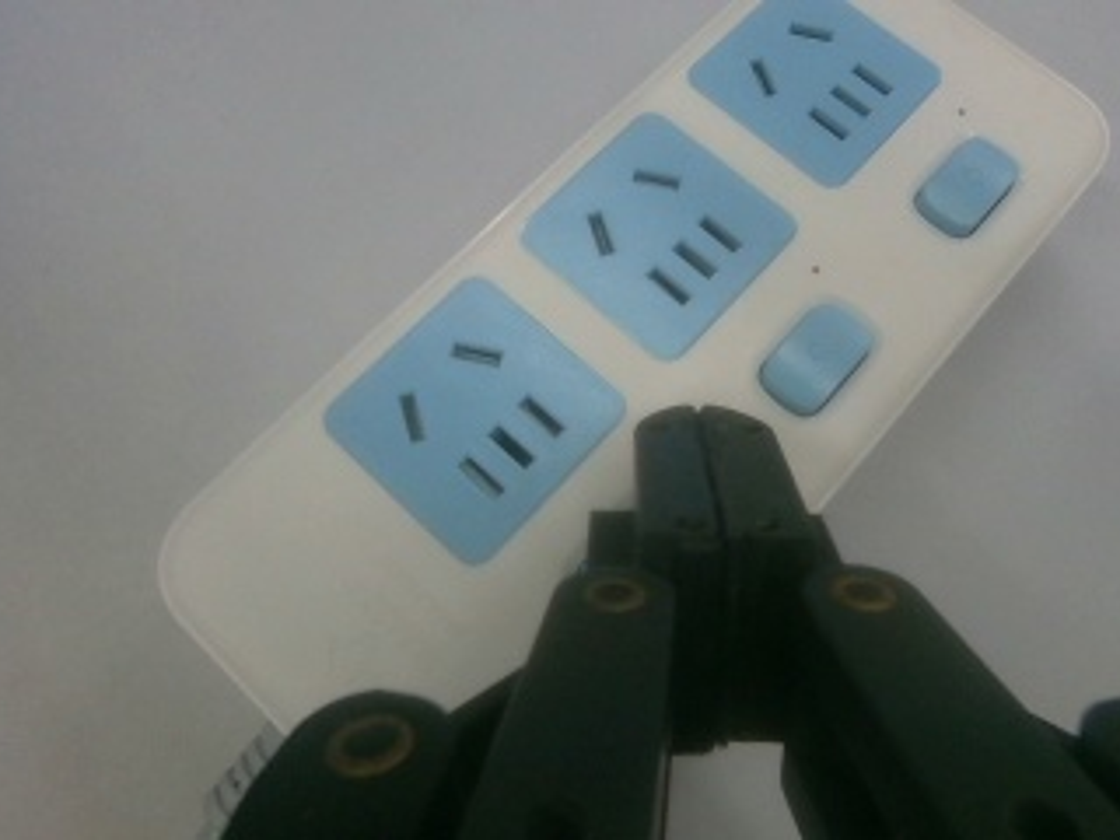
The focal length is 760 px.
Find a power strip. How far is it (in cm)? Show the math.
Position in the image: (750, 260)
Edges: (273, 717), (1004, 43)
Size in pixels = sqrt((1004 - 273)**2 + (717 - 43)**2) = 994 px
Actual size ~ 16.4 cm
Depth = focal length * actual size / size in pixels = 760 * 16.4 / 994 = 12.5 cm
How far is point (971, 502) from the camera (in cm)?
14.4
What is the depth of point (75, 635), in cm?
13.3
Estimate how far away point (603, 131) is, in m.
0.13
